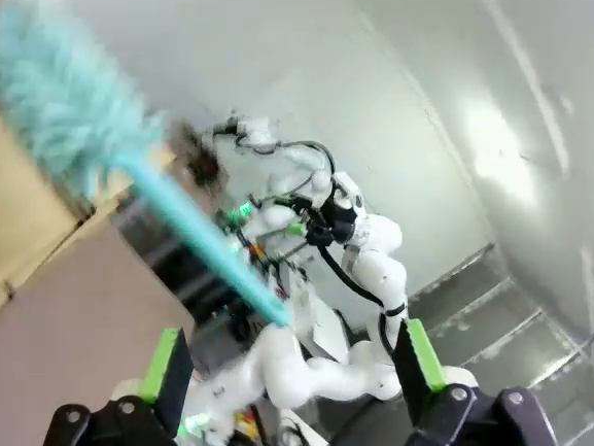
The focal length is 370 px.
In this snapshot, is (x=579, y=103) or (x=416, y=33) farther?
(x=416, y=33)

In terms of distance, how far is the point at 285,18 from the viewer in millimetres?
3153

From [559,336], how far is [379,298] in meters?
2.797

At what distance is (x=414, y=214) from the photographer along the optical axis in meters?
3.926

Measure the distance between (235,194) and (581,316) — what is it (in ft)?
11.050

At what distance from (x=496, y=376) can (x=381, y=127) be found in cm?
256.4

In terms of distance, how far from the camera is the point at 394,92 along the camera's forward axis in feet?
11.317

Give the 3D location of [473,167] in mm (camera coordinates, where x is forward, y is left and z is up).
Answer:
(3416, -1748, 563)

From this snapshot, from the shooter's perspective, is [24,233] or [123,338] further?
[123,338]

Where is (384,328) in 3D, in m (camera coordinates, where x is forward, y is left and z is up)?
(0.925, -0.227, -0.271)

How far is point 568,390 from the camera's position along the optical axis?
6.925ft

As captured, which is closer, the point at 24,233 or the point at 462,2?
the point at 24,233

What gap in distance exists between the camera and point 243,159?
352.8cm

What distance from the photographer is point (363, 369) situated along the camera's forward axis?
1.030m

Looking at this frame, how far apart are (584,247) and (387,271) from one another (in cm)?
217.3

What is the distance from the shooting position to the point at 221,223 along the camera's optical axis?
2331mm

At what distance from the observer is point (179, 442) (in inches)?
33.71
